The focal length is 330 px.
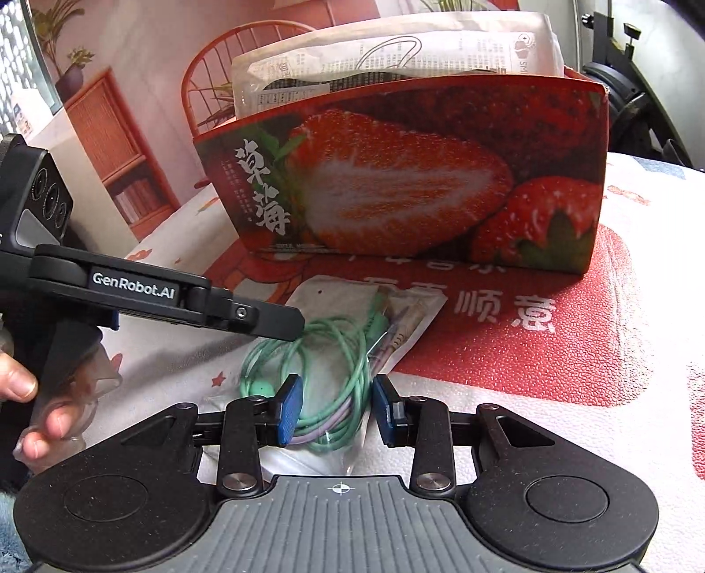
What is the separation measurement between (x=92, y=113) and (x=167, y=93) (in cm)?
24.2

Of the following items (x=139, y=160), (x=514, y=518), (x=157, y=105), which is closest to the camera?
(x=514, y=518)

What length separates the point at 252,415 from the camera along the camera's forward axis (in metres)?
0.09

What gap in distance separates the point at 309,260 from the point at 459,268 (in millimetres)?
127

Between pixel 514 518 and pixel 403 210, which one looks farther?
pixel 403 210

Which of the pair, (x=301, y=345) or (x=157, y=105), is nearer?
(x=301, y=345)

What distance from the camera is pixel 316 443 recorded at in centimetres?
13.6

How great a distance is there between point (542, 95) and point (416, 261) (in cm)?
15.0

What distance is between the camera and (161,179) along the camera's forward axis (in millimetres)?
763

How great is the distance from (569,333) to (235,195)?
27.8cm

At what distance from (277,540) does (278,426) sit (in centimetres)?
5.0

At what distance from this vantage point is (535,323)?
170 millimetres

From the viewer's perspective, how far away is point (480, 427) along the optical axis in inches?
3.12

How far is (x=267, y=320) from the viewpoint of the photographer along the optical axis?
0.548 ft

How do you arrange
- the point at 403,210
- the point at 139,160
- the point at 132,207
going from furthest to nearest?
1. the point at 132,207
2. the point at 139,160
3. the point at 403,210

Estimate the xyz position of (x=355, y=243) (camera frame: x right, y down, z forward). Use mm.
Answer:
(14, -51, 256)

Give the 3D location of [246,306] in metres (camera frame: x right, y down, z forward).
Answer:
(-0.044, -0.001, 0.156)

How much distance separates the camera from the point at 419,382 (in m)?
0.17

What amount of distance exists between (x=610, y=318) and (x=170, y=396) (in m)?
0.30

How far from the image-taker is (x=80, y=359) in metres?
0.12

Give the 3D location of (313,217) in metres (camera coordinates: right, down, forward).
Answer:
(-0.019, -0.071, 0.253)

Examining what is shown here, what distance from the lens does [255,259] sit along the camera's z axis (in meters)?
0.31

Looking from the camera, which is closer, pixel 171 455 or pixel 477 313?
pixel 171 455
